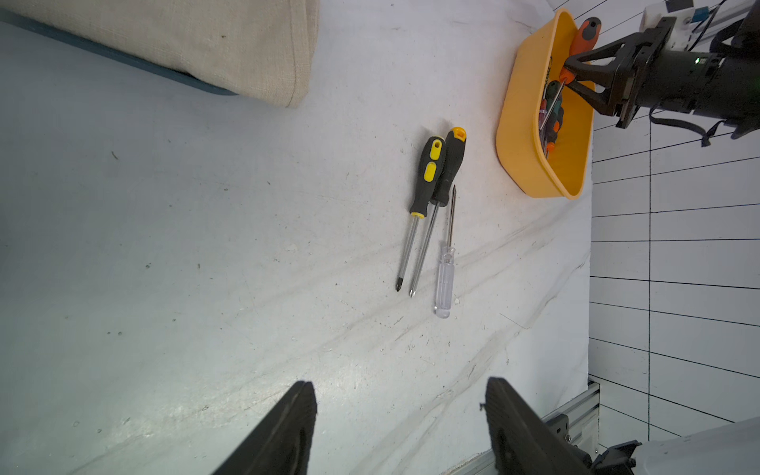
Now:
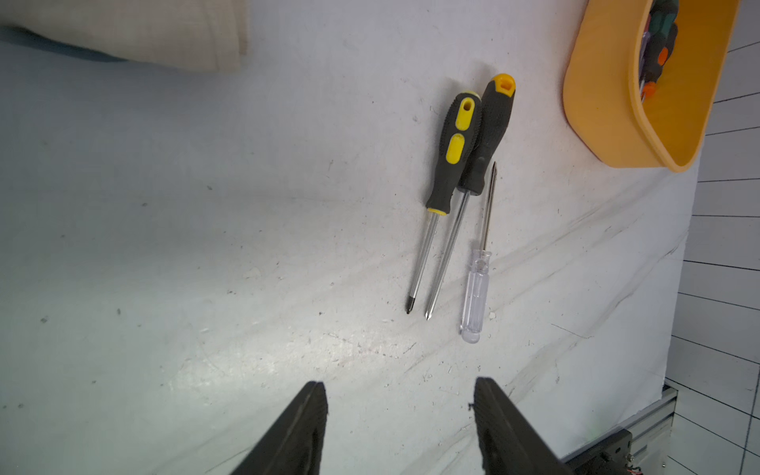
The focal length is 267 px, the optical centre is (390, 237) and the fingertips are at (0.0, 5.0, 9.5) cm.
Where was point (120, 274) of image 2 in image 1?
[203, 238]
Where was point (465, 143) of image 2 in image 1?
[436, 168]
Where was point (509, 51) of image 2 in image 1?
[460, 113]
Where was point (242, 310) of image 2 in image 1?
[282, 275]
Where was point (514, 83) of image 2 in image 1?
[465, 133]
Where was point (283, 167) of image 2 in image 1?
[317, 174]
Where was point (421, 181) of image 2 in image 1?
[406, 194]
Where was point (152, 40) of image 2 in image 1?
[262, 86]
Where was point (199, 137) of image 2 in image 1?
[265, 148]
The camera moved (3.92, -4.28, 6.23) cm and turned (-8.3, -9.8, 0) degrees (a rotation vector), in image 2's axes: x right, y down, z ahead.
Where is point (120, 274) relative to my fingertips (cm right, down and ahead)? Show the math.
In image 1: (203, 238)
Lens distortion: small
Corrected for the turn = (203, 238) rotated by (8.3, 9.8, 0) degrees = (263, 201)
Disparity in x = 263 - 120 = 143 px
Pixels from centre = 263 - 390 = -127 px
Depth = (focal length * move right - pixels from centre * move ahead) / disparity = (267 * 3.92 - (-127) * 6.23) / 143 = (1046.64 - (-791.21)) / 143 = 1837.85 / 143 = 12.9 cm
Right of the camera = (x - centre x) * depth / focal length = (120 - 390) * 12.9 / 267 = -13.0 cm
Down from the camera = (y - centre y) * depth / focal length = (274 - 237) * 12.9 / 267 = 1.8 cm
Offset = (right, down, depth) - fingertips = (-13.0, 1.8, 12.9) - (0.0, 5.0, 9.5) = (-13.0, -3.2, 3.4) cm
Between the fingers? no
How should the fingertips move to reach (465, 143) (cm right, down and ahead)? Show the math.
In image 1: (436, 168)
Lens distortion: small
Corrected for the turn = (436, 168) rotated by (8.3, 9.8, 0) degrees = (489, 120)
Disparity in x = 489 - 465 = 24 px
Pixels from centre = 489 - 390 = 99 px
Depth = (focal length * move right - pixels from centre * move ahead) / disparity = (267 * 3.92 - 99 * 6.23) / 24 = (1046.64 - 616.77) / 24 = 429.87 / 24 = 17.9 cm
Right of the camera ~ 5.1 cm
Down from the camera ~ -6.0 cm
Offset = (right, down, depth) - fingertips = (5.1, -6.0, 17.9) - (0.0, 5.0, 9.5) = (5.1, -11.0, 8.4) cm
Between the fingers? no
